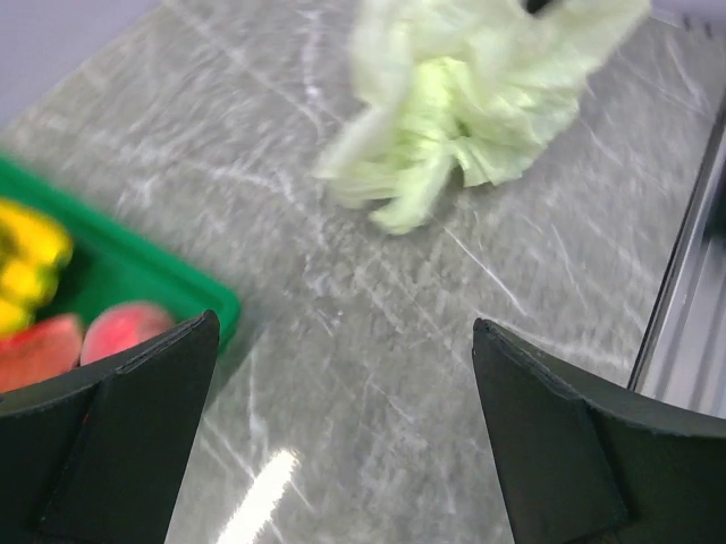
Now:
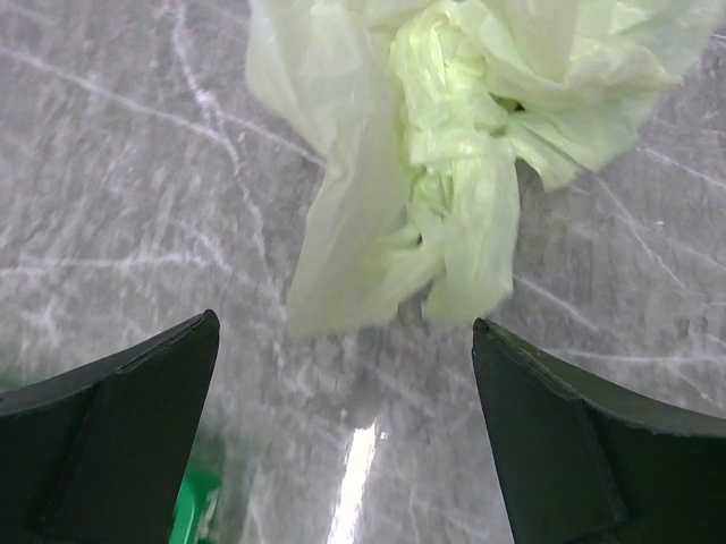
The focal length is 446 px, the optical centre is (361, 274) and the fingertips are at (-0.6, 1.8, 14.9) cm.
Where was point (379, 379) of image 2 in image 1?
[372, 299]
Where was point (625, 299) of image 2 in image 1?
[548, 302]
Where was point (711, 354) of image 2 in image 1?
[592, 352]
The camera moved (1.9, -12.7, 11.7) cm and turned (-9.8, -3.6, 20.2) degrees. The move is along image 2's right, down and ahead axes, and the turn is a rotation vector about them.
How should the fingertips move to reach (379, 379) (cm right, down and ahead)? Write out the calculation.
In image 1: (372, 299)
Lens distortion: small
Corrected for the turn = (372, 299) rotated by (9.8, 3.6, -20.2) degrees = (394, 214)
Disparity in y = 214 - 379 = -165 px
Pixels from centre = 214 - 274 = -60 px
Depth = (focal length * move down - pixels from centre * move ahead) / disparity = (446 * (-12.7) - (-60) * 11.7) / (-165) = (-5664.2 - (-702)) / (-165) = -4962.2 / (-165) = 30.1 cm
Right of the camera = (x - centre x) * depth / focal length = (379 - 361) * 30.1 / 446 = 1.2 cm
Down from the camera = (y - centre y) * depth / focal length = (379 - 274) * 30.1 / 446 = 7.1 cm
Offset = (right, down, depth) - fingertips = (1.2, 7.1, 30.1) - (-0.6, 1.8, 14.9) = (1.8, 5.3, 15.2) cm
Between the fingers? no
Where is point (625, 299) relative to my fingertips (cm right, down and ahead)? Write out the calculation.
In image 1: (548, 302)
Lens distortion: small
Corrected for the turn = (548, 302) rotated by (9.8, 3.6, -20.2) degrees = (569, 152)
Disparity in y = 152 - 299 = -147 px
Pixels from centre = 152 - 274 = -122 px
Depth = (focal length * move down - pixels from centre * move ahead) / disparity = (446 * (-12.7) - (-122) * 11.7) / (-147) = (-5664.2 - (-1427.4)) / (-147) = -4236.8 / (-147) = 28.8 cm
Right of the camera ~ 17.3 cm
Down from the camera ~ 1.6 cm
Offset = (right, down, depth) - fingertips = (17.3, 1.6, 28.8) - (-0.6, 1.8, 14.9) = (17.9, -0.2, 13.9) cm
Between the fingers? no
